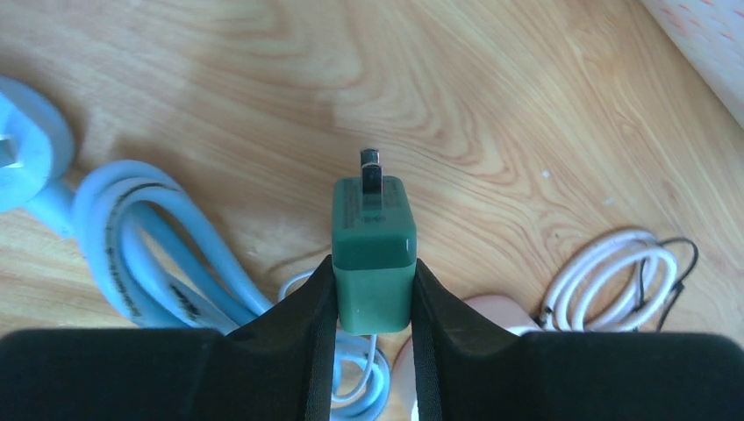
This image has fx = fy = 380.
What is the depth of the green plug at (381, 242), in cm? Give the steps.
Real span: about 2.4 cm
Edge pixels: (332, 242), (416, 242)
Apparent span = 416 - 332 = 84 px
Depth = focal length * real span / apparent span = 380 * 2.4 / 84 = 10.9 cm
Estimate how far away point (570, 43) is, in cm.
16.8
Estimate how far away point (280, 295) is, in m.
0.175
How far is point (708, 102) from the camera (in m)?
0.223
